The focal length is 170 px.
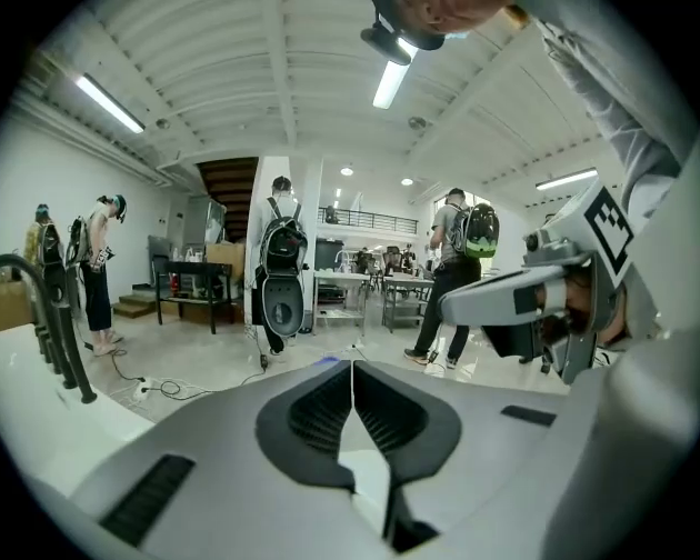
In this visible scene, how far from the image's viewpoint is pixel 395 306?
2338 millimetres

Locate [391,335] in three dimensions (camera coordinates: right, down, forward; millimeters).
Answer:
(571, 756, 2204)

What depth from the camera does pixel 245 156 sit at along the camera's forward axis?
6.827 feet

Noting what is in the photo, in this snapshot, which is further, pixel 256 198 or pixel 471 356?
pixel 256 198

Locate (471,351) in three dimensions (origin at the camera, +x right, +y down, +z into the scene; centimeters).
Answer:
(148.0, 87.4, 169.0)

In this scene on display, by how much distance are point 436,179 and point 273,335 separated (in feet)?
11.174

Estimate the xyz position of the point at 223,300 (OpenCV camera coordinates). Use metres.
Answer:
(-1.682, 0.273, 1.931)

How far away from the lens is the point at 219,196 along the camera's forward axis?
9.249 feet

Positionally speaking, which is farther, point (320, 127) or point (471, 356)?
point (320, 127)

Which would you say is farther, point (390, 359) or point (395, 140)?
point (395, 140)

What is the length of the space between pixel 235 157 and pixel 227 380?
311.8 cm

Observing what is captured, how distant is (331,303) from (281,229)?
1.599m

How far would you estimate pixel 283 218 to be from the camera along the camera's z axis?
1.183 metres

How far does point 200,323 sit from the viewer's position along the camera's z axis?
1.809m

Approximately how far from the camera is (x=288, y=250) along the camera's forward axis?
49.49 inches

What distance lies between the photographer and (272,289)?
1.232m

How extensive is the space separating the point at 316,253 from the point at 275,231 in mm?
1323

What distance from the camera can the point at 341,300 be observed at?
2.626 metres

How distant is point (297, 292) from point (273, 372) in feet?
2.251

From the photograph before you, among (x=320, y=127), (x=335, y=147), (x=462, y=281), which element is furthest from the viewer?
(x=335, y=147)

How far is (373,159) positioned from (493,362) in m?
3.209

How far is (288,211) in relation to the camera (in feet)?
4.092

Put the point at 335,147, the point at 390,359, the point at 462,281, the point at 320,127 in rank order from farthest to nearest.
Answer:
the point at 335,147 → the point at 320,127 → the point at 390,359 → the point at 462,281
